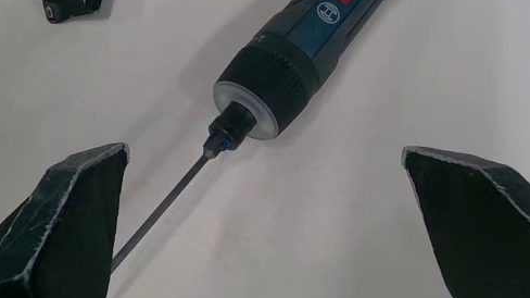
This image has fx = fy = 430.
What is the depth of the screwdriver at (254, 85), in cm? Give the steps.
True span ≈ 3.6 cm
Edges: (230, 63), (291, 120)
Span in pixels = √((291 − 230)² + (120 − 63)²) = 83 px
Depth = focal length × true span ÷ span in pixels = 430 × 3.6 ÷ 83 = 18.7 cm
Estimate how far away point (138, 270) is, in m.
0.158
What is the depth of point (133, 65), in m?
0.205
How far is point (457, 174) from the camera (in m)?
0.081
